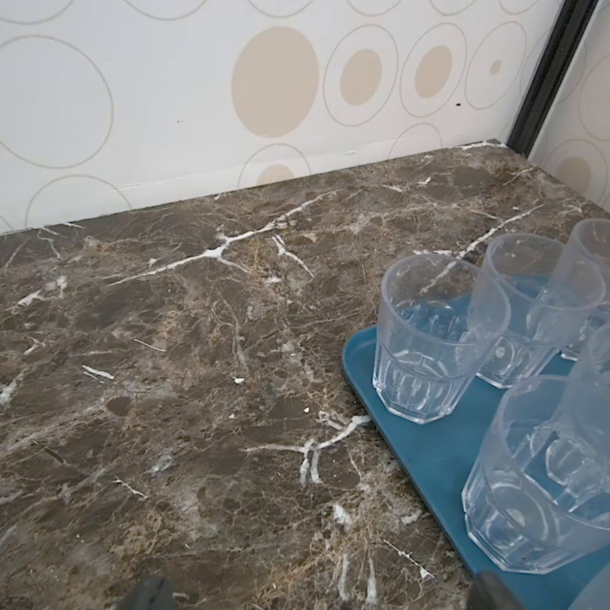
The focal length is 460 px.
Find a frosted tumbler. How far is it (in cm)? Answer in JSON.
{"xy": [442, 320], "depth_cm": 35.4}
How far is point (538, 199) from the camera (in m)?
0.61
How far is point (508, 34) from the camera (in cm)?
61.8
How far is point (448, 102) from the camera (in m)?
0.64
